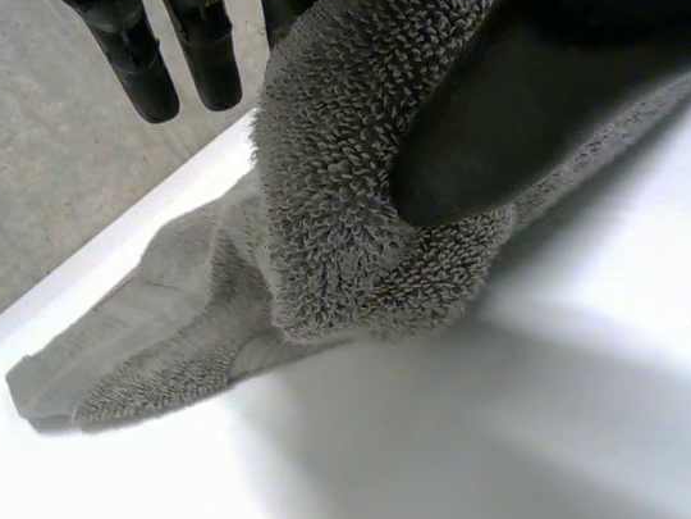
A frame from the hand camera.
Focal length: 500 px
Between the spot at <49, 517> and the spot at <562, 295>, the more distant from the lens is the spot at <49, 517>.
The spot at <128, 514> lies at roughly 18.2 centimeters from the camera.
The estimated distance from the spot at <442, 388> to the spot at <49, 517> is 17.0 centimeters.
Along the camera's viewing axis, the spot at <214, 487> is 16.8 centimeters out.
From where the picture was taken, the spot at <645, 328> is about 12.6 centimeters away.
From where the picture was taken, the spot at <650, 479> is about 10.1 centimeters away.
